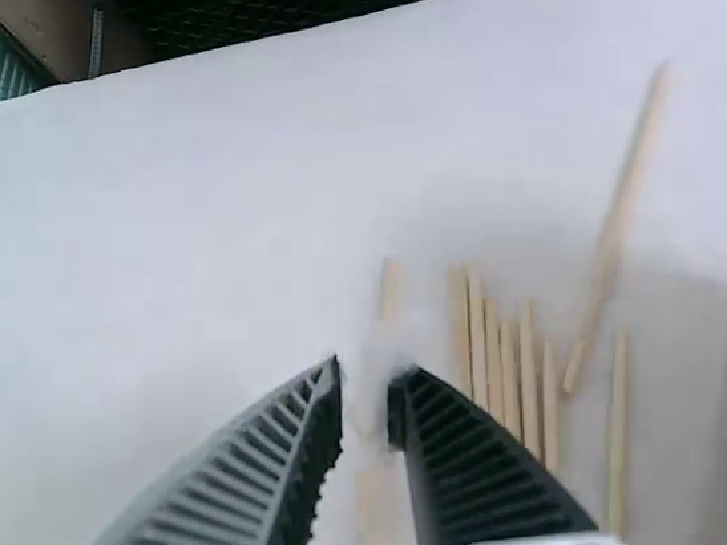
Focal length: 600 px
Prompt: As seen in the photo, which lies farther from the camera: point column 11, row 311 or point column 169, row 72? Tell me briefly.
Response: Farther: point column 169, row 72

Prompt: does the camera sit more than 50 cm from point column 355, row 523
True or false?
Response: false

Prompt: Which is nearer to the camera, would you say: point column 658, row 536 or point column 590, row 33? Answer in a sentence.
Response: Point column 658, row 536 is closest.

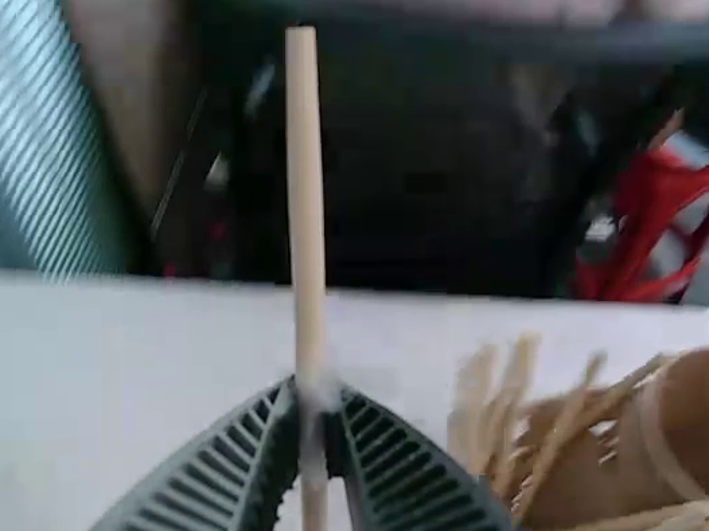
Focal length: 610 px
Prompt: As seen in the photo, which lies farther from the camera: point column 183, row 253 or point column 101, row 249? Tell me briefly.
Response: Farther: point column 183, row 253

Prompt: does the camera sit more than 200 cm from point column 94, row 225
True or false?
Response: false

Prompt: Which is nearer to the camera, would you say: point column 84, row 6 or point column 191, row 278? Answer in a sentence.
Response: Point column 84, row 6 is closest.

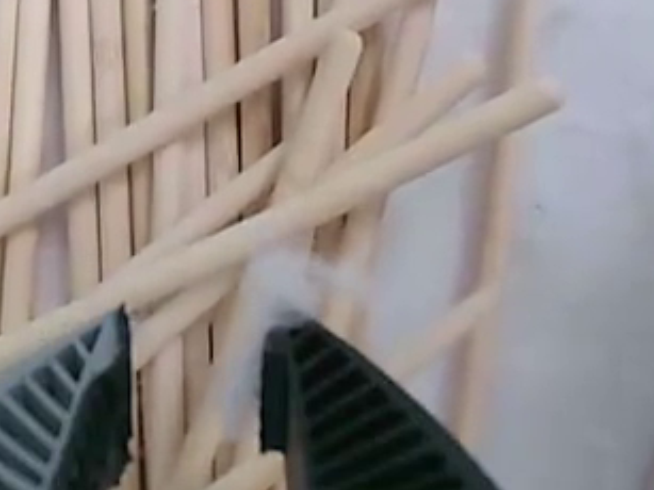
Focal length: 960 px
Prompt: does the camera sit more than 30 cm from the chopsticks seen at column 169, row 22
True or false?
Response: false

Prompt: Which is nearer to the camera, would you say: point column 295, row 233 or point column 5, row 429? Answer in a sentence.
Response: Point column 5, row 429 is closest.

